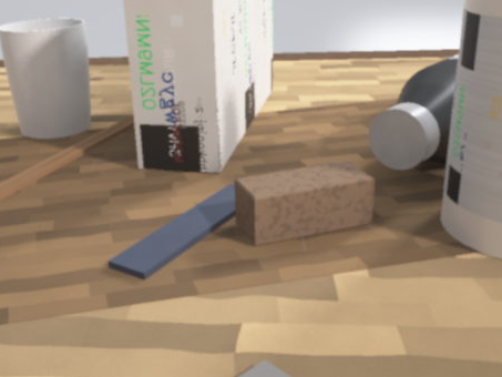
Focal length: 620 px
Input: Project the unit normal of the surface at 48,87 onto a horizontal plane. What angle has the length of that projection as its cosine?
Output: Approximately 3°.
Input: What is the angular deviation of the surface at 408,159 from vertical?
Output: Approximately 0°.
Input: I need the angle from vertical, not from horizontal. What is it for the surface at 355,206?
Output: Approximately 0°.
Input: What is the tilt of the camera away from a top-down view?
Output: Approximately 67°.
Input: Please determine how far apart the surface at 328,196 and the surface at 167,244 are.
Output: Approximately 0.070 m.
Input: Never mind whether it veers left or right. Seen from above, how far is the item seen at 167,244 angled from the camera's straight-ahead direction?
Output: Approximately 31°.
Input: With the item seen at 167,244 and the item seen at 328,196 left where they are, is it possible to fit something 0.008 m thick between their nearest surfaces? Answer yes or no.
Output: No.
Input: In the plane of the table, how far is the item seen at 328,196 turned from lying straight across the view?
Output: Approximately 22°.
